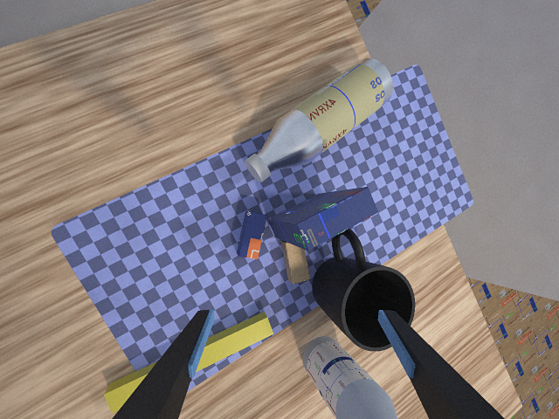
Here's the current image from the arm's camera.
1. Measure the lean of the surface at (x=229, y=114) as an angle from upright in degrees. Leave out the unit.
90
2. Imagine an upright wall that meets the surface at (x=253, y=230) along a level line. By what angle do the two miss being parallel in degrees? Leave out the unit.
90
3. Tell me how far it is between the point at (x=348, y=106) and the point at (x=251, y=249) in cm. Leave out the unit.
19.2
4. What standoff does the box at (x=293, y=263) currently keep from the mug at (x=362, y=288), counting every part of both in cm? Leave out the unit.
1.0
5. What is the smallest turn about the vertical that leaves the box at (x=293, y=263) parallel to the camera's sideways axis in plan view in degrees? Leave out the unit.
79
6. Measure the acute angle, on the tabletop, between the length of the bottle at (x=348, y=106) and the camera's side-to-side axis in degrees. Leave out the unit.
38
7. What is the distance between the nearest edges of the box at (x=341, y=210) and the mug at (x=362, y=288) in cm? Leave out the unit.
1.3
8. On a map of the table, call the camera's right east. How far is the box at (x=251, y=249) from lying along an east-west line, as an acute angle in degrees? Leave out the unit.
78
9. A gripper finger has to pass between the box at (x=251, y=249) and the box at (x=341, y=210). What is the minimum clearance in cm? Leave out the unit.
0.6
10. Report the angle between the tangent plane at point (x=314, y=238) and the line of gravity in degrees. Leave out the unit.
90
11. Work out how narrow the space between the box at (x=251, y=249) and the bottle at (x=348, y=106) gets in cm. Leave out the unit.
3.4
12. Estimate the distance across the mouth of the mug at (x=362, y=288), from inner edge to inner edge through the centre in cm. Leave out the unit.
7.8
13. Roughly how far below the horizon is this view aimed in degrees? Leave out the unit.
75
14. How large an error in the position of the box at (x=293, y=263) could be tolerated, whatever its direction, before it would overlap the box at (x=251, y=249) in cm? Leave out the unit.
2.9
